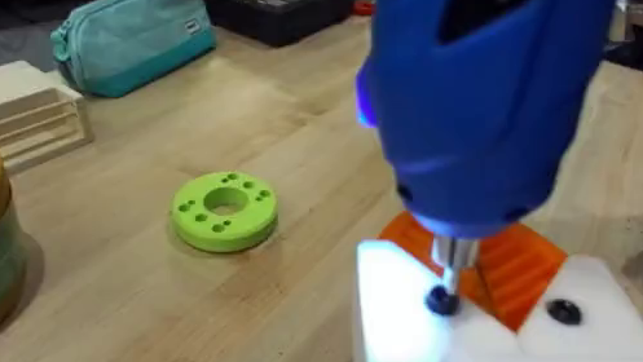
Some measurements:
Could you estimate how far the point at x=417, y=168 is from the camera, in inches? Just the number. 4.9
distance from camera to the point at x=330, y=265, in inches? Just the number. 15.2
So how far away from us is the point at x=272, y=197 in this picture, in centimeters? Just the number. 41.5
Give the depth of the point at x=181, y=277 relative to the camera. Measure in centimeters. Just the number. 36.4
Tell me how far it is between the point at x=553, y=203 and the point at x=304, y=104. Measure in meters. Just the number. 0.312
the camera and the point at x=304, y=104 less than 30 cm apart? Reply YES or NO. NO
